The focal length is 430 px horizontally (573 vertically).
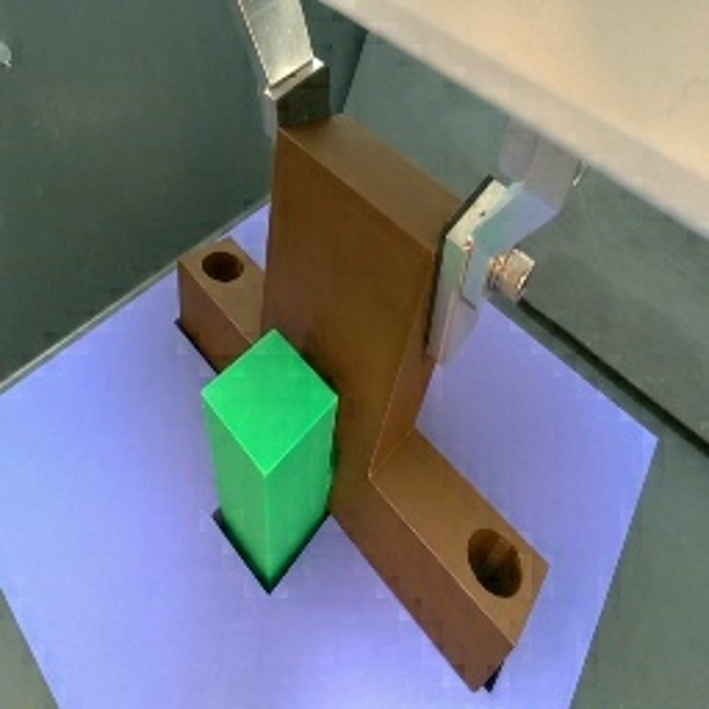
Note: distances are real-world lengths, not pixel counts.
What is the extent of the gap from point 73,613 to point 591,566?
19.4cm

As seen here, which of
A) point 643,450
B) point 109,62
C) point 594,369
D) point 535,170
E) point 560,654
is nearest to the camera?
point 535,170

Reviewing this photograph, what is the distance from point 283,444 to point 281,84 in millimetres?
80

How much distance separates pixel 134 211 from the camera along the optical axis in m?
0.283

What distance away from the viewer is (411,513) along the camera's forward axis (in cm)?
14.5

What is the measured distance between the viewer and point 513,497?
18.5 cm

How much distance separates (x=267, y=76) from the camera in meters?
0.127

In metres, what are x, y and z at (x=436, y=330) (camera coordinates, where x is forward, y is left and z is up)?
(0.122, -0.025, 0.005)

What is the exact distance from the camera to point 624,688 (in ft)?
0.670

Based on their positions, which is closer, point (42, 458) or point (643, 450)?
point (42, 458)

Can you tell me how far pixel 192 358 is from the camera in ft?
0.669

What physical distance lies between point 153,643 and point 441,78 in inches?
13.61

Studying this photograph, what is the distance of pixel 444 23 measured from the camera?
0.252 feet

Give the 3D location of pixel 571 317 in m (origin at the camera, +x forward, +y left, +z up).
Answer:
(0.306, -0.160, 0.020)

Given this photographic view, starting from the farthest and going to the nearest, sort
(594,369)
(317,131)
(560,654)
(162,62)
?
1. (594,369)
2. (162,62)
3. (560,654)
4. (317,131)

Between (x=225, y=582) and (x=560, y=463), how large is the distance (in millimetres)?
150

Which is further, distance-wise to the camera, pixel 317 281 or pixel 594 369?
pixel 594 369

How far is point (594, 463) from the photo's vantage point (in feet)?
0.650

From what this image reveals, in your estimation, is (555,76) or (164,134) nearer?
(555,76)

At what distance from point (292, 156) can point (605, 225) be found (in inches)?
10.17

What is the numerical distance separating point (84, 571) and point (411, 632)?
117 millimetres

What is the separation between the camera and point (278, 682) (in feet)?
0.465

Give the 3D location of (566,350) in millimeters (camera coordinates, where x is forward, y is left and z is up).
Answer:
(309, -158, 2)
